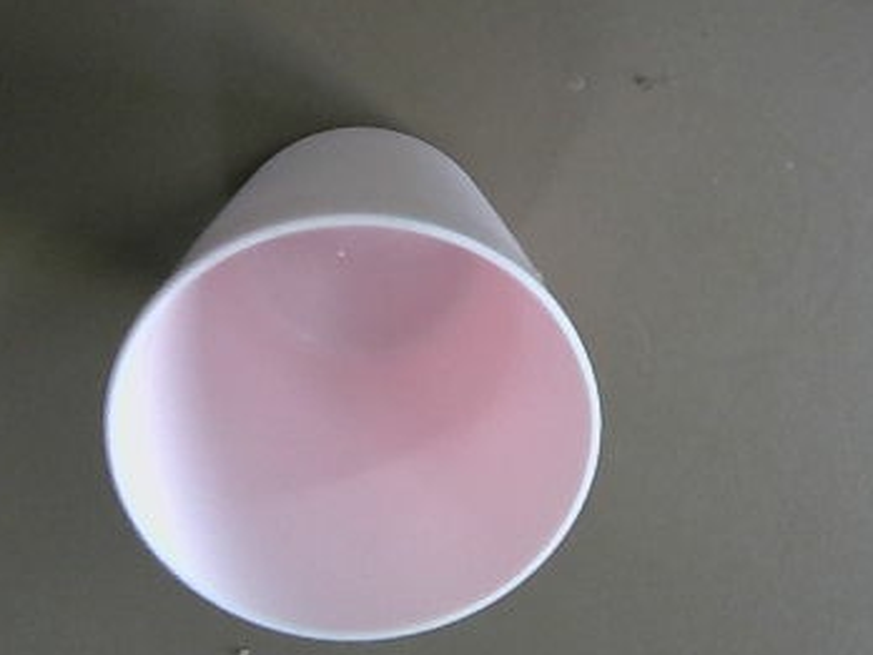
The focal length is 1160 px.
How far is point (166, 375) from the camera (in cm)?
20.2
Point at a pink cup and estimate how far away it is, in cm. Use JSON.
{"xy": [352, 412], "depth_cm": 25.1}
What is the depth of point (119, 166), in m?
0.24
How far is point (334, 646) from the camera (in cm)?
29.7
